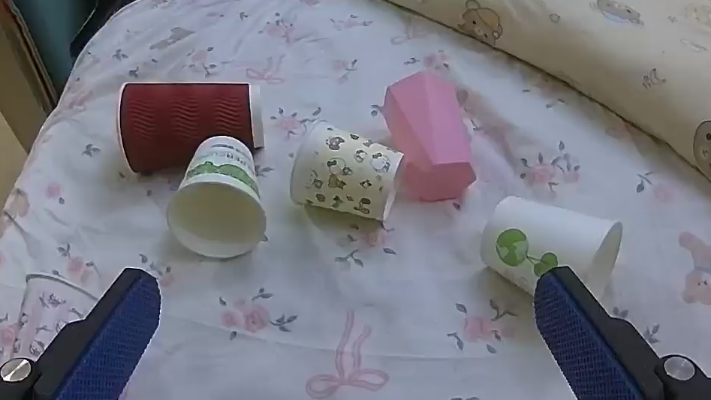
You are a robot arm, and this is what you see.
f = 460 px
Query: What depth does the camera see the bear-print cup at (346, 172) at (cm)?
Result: 32.6 cm
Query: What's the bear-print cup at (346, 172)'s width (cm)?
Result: 7.3 cm
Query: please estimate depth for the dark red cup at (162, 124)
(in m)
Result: 0.377 m
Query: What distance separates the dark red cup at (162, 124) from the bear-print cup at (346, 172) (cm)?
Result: 17.0 cm
